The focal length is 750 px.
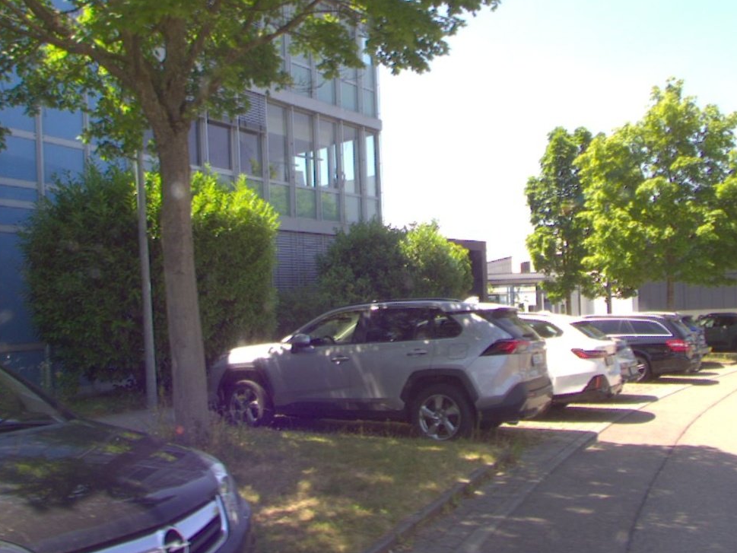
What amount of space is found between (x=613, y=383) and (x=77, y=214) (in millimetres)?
8628

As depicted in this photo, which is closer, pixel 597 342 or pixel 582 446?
pixel 582 446

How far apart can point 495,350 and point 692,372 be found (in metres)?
10.3

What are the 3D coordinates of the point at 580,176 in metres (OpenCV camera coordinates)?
(8.22, -3.71, 29.47)

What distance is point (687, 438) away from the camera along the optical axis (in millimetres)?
9447

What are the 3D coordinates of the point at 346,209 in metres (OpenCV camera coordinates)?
(-0.73, -2.06, 24.20)

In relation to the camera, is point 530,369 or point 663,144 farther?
point 663,144

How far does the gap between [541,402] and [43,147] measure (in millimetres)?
11522

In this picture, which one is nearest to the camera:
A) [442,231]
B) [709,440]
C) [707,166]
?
[709,440]

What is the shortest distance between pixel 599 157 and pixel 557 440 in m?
17.5

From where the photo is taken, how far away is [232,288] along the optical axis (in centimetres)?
1308

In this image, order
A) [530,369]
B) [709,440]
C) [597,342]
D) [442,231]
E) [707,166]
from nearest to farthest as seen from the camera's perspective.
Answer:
[530,369]
[709,440]
[597,342]
[442,231]
[707,166]

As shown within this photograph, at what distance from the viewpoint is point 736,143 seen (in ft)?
78.9

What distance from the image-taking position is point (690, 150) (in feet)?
77.2

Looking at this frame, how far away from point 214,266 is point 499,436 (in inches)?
243

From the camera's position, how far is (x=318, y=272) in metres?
21.0

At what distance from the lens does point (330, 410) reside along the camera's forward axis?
9.09m

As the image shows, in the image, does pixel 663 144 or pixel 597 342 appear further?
pixel 663 144

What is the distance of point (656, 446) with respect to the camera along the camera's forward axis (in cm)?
875

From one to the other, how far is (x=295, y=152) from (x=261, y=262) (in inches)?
358

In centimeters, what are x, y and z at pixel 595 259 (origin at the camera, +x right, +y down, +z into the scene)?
(763, -52, 2549)

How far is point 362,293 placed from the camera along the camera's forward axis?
63.8 feet

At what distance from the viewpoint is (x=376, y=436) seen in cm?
926
